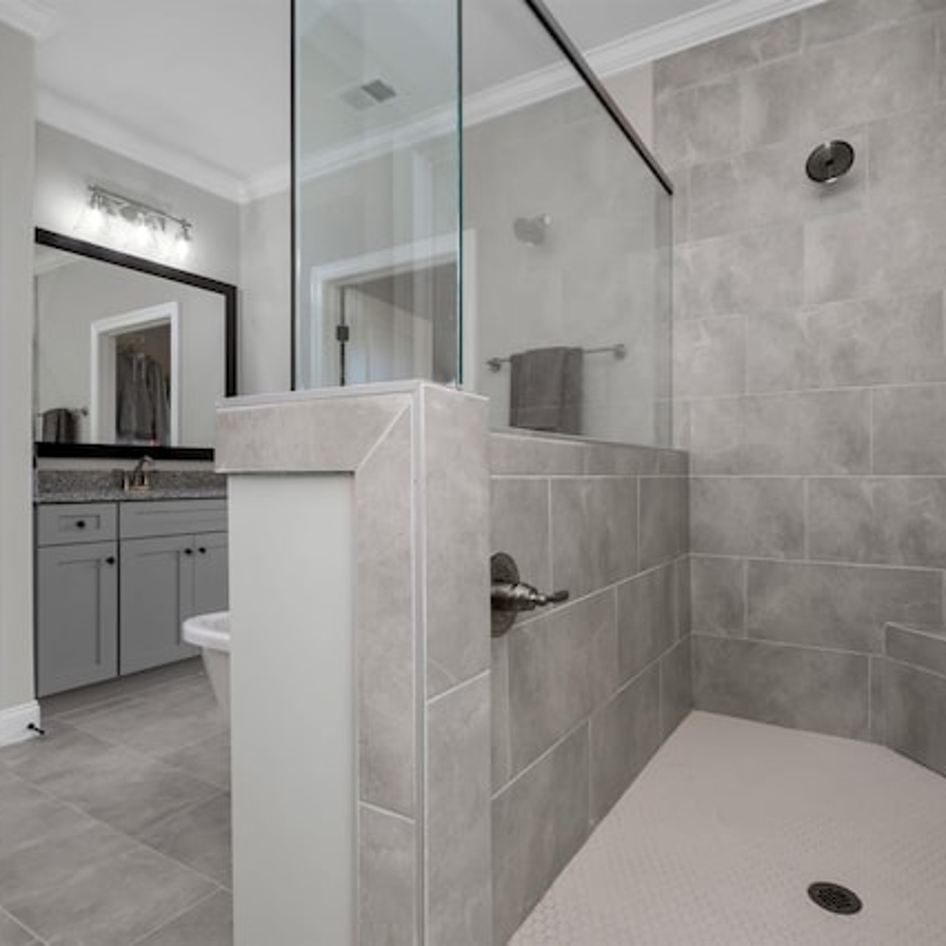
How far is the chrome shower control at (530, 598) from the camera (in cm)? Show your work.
Opposite edges: (498, 551), (498, 637)
Physical size ~ 14.8 cm
Size in the image = 637 - 551 = 86 px
Focal length ~ 630 px
Distance from the camera = focal length * physical size / size in the image = 630 * 14.8 / 86 = 108.4 cm
